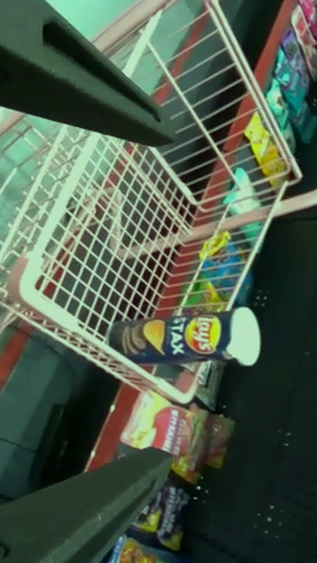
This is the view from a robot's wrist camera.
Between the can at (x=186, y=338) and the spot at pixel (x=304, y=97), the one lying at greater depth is the spot at pixel (x=304, y=97).
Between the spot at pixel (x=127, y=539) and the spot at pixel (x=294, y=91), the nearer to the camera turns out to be the spot at pixel (x=127, y=539).
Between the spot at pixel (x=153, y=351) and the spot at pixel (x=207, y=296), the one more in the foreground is the spot at pixel (x=153, y=351).
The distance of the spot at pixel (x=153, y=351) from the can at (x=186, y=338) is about 5.4 cm.
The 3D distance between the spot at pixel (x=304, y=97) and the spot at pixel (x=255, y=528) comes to 121.5 cm.
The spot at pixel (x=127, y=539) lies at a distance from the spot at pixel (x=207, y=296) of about 48.6 cm.
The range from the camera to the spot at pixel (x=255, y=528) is 79.5 cm.
